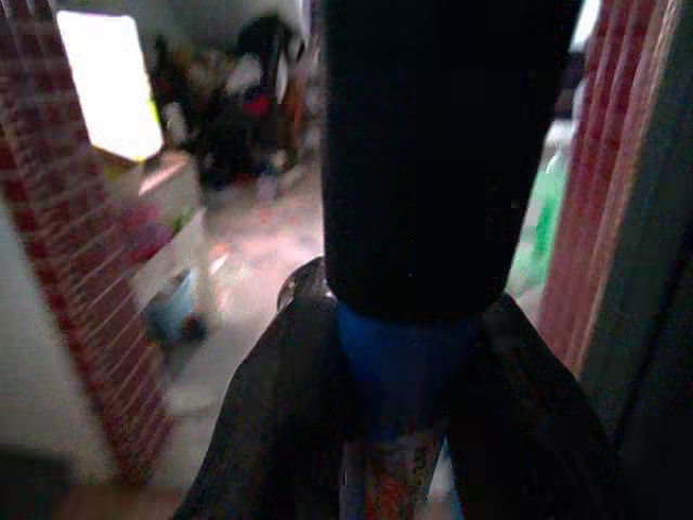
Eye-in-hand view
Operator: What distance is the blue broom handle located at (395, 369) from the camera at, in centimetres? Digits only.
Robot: 6.5
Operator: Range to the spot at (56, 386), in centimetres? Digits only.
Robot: 85.8
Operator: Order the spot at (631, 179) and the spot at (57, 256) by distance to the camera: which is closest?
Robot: spot at (631, 179)
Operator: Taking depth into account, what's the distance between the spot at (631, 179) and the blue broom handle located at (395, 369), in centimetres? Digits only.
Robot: 68.4
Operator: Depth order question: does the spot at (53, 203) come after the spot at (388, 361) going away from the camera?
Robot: Yep
